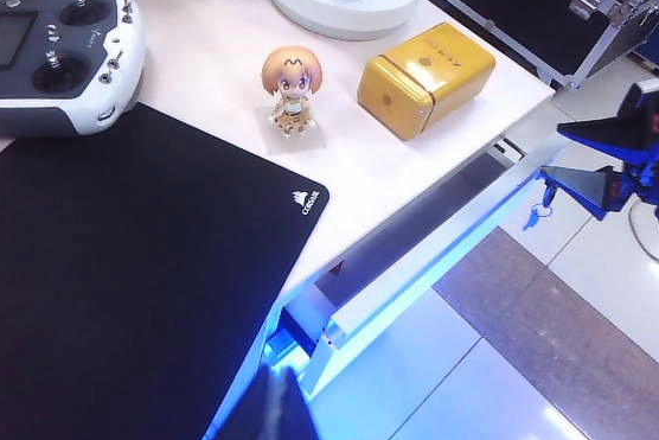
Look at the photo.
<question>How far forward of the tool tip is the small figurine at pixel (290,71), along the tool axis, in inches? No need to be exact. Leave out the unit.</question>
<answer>15</answer>
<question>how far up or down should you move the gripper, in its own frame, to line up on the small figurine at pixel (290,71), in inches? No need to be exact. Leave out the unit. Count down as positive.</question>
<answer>3</answer>
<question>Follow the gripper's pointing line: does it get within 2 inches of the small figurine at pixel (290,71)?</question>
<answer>no</answer>
